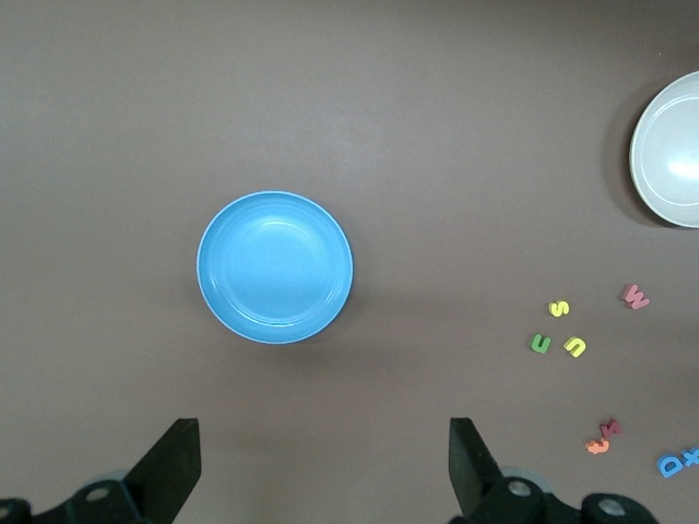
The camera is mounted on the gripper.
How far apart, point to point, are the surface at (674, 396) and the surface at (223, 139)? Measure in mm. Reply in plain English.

Best guess: 728 mm.

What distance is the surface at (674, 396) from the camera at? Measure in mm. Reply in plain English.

Around 610 mm.

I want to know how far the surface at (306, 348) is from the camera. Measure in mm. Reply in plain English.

Roughly 581 mm.

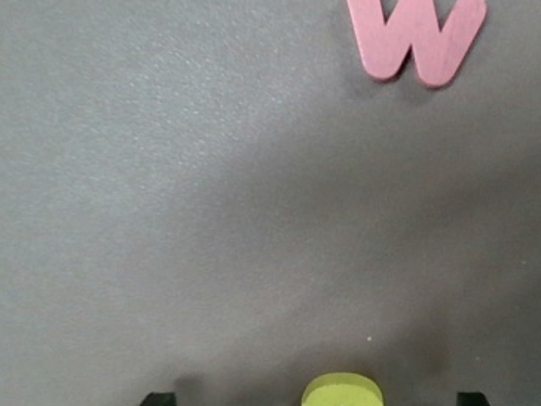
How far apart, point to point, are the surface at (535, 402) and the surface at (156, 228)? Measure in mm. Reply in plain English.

Best guess: 116 mm.

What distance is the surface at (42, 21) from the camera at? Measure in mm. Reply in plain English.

Around 158 mm.

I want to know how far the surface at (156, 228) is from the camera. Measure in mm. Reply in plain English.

Roughly 161 mm.

